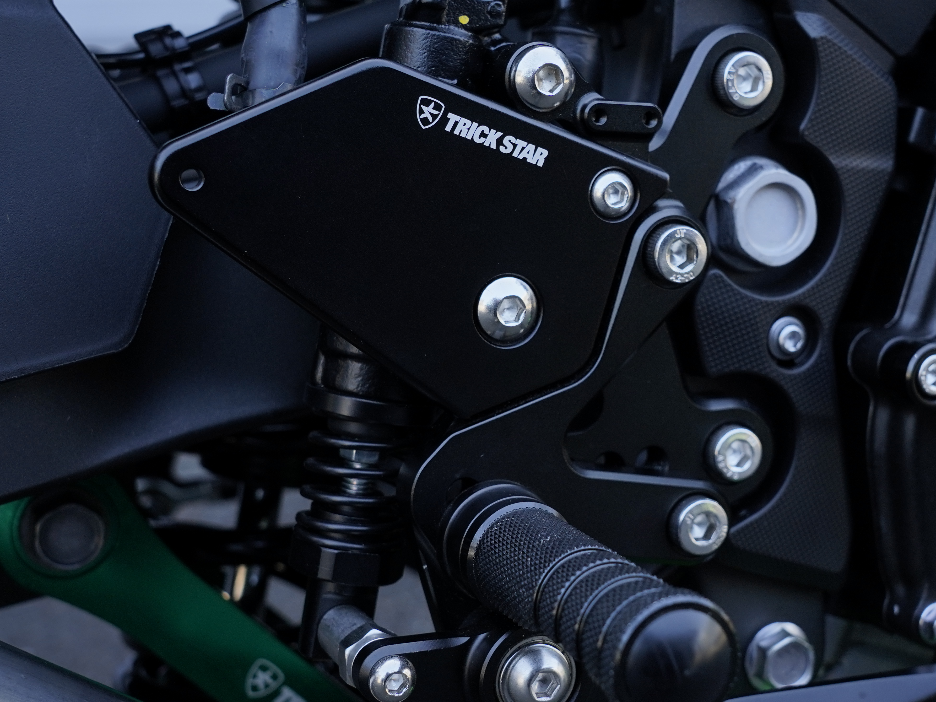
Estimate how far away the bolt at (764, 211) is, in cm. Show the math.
Edge pixels: (763, 157), (763, 266)
True span ≈ 2.6 cm
Span in the image = 266 − 157 = 109 px
Focal length ≈ 1750 px
Distance from the camera = focal length × true span ÷ span in the image = 1750 × 2.6 ÷ 109 = 41.7 cm
